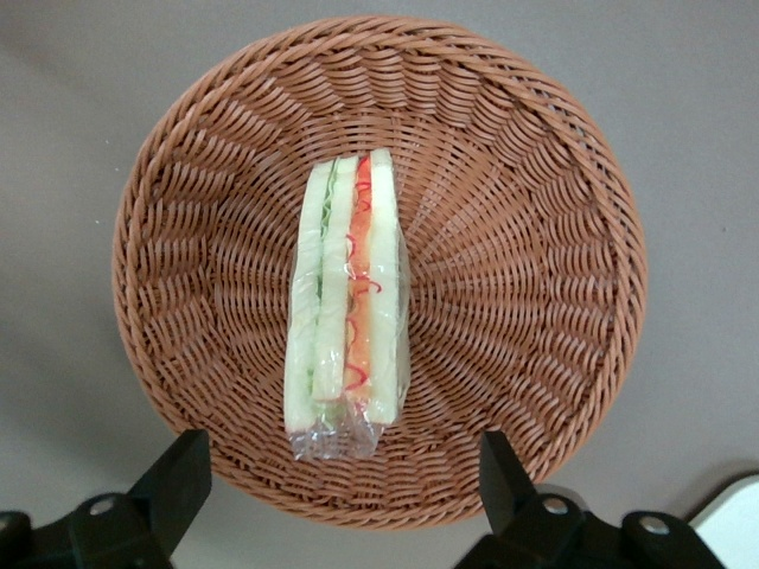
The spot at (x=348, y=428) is 0.130m above the table.
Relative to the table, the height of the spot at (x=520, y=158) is 0.022m.
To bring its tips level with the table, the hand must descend 0.152m.
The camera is 0.295m above the table.
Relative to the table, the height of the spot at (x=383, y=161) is 0.041m.
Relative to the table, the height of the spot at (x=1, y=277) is 0.000m.
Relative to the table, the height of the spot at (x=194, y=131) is 0.050m.
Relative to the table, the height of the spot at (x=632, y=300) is 0.059m.
